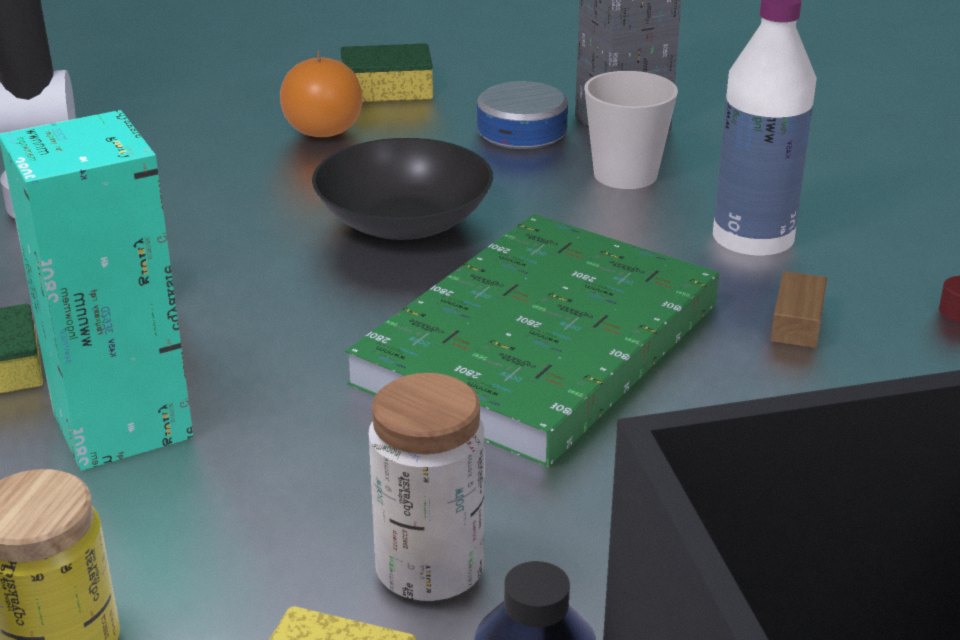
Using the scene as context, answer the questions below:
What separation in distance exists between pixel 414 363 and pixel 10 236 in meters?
0.413

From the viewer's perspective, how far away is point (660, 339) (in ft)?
3.316

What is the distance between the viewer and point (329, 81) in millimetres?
1291

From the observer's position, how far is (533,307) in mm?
1027

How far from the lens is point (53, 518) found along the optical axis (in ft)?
2.354

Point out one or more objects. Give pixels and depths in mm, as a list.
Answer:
- block (799, 309): 1031 mm
- box (100, 284): 853 mm

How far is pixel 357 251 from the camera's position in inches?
45.37

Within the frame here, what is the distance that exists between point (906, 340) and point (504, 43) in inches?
25.68

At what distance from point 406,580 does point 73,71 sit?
2.854ft

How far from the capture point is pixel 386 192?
122.8 cm

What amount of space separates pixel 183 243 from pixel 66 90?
15.5 cm

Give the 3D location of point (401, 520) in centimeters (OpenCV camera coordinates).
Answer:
(-4.3, 10.9, 77.6)

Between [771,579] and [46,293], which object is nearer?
[771,579]

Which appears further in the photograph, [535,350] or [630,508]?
[535,350]

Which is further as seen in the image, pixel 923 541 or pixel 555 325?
pixel 555 325

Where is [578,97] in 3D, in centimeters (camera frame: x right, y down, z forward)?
(9.4, -21.3, 135.8)

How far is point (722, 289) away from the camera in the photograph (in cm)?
110.3

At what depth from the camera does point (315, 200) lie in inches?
48.33
